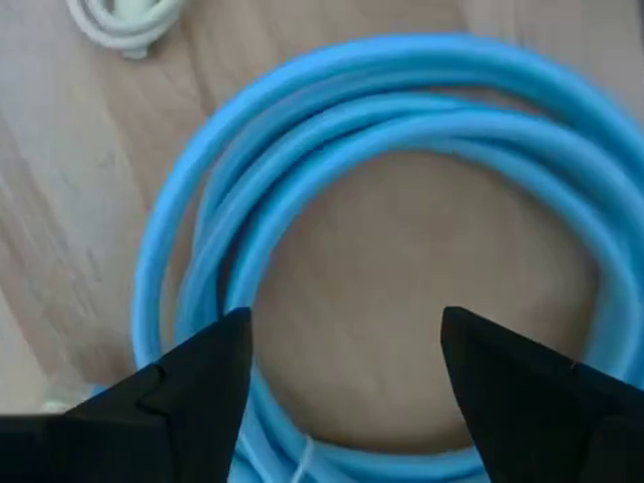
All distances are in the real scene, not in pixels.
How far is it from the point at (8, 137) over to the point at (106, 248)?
1.3 inches

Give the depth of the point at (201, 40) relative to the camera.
3.9 inches

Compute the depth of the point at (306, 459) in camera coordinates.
4.6 inches

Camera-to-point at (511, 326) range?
4.8 inches

